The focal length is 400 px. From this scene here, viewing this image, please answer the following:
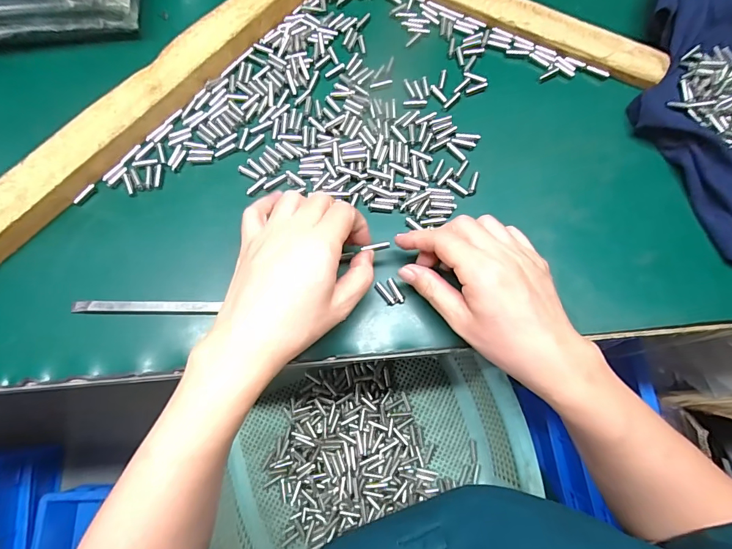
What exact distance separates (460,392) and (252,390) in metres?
0.25

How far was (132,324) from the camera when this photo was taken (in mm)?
300

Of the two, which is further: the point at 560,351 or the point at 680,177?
the point at 680,177

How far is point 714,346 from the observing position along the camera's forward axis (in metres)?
0.50

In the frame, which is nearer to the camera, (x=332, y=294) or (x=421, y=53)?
(x=332, y=294)

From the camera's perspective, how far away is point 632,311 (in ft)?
1.02

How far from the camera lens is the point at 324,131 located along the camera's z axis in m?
0.35

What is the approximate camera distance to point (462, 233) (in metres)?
0.28

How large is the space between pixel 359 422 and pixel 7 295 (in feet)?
1.04

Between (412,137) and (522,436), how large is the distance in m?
0.28

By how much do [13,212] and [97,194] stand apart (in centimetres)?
5.8

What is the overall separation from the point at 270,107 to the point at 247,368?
24.2 cm

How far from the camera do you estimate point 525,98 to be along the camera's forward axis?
0.37 meters

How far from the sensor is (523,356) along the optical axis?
25.1cm

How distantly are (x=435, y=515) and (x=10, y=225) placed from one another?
14.48 inches

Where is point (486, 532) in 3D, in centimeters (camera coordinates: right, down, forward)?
(6.7, 14.4, 22.2)

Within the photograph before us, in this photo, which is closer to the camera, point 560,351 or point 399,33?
point 560,351

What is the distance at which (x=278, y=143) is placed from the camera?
1.147 ft

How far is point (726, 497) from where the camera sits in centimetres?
26.4

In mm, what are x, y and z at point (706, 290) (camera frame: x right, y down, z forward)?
(264, 12, 310)

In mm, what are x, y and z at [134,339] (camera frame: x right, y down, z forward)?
(-172, 48, 297)

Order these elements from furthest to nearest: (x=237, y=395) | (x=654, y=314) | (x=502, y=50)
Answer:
(x=502, y=50), (x=654, y=314), (x=237, y=395)

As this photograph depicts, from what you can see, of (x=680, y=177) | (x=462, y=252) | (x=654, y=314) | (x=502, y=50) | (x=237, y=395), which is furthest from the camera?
(x=502, y=50)
